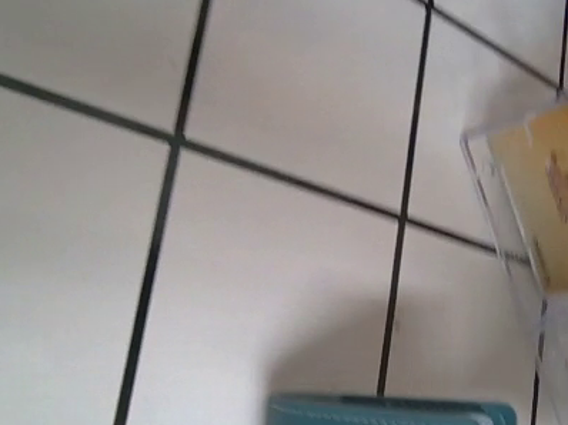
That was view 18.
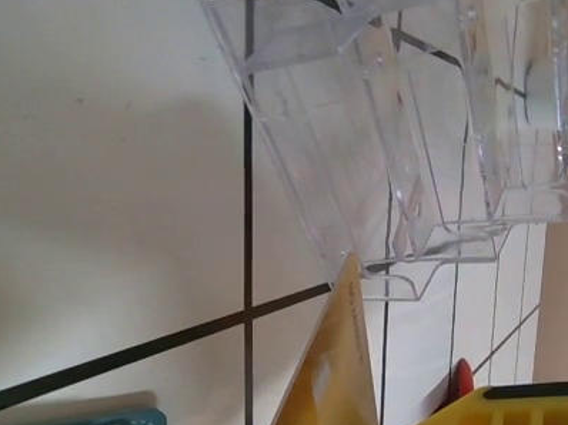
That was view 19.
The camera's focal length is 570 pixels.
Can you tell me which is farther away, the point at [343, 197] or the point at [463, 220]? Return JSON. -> {"value": "point at [463, 220]"}
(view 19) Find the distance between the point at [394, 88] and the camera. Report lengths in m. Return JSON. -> {"value_m": 0.241}
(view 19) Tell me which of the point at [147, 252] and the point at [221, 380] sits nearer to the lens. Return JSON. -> {"value": "point at [147, 252]"}
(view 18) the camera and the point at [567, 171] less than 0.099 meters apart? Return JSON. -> {"value": false}
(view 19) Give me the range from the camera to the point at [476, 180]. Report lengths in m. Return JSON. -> {"value_m": 0.350}
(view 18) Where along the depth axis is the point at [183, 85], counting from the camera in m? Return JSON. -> {"value_m": 0.193}
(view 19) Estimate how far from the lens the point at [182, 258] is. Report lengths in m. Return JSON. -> {"value_m": 0.146}
